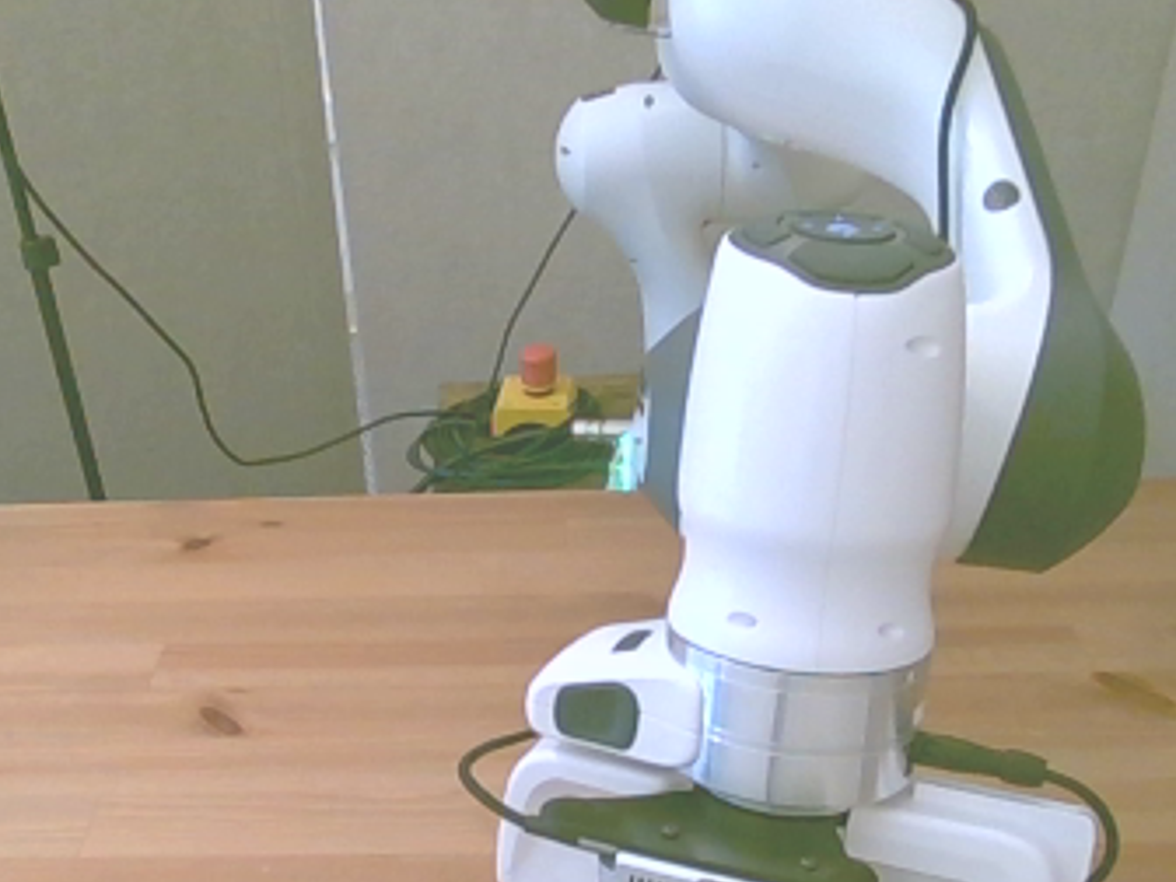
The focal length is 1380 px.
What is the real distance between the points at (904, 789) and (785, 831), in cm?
4.2
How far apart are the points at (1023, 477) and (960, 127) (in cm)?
16.6
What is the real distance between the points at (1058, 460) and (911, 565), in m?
0.10
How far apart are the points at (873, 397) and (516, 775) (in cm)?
18.7
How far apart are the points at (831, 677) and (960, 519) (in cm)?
10.8
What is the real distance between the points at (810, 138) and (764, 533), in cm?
28.0
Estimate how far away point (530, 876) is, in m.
0.51
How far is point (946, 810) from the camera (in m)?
0.44
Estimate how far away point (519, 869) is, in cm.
51.2
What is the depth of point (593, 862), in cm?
49.8
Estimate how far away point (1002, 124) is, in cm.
55.3
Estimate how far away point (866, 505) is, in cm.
40.3
